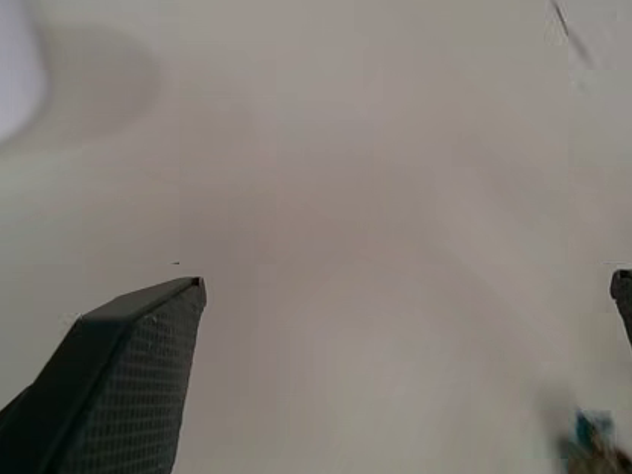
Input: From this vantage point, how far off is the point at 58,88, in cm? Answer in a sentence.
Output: The distance between the lens and the point at 58,88 is 27.7 cm.
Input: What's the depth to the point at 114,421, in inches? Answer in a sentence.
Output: The point at 114,421 is at a depth of 2.7 in.
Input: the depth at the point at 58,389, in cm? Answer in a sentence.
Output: The range from the camera to the point at 58,389 is 6.7 cm.
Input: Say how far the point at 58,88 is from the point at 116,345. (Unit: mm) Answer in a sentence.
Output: A straight line from the point at 58,88 to the point at 116,345 would be 238 mm long.
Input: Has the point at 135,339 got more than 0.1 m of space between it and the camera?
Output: no
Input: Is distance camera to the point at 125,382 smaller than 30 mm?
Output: no
